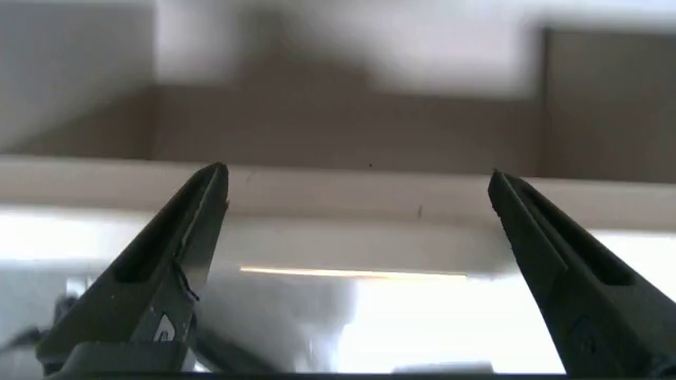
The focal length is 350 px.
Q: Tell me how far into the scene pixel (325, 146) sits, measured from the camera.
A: Around 11.4 in.
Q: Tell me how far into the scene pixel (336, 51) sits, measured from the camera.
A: Around 11.1 in.
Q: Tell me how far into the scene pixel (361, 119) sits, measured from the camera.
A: Around 11.3 in.
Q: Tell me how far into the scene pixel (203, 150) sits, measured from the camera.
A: Around 11.4 in.
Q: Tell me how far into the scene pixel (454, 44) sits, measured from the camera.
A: Around 11.1 in.
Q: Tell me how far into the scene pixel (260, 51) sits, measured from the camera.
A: Around 11.2 in.
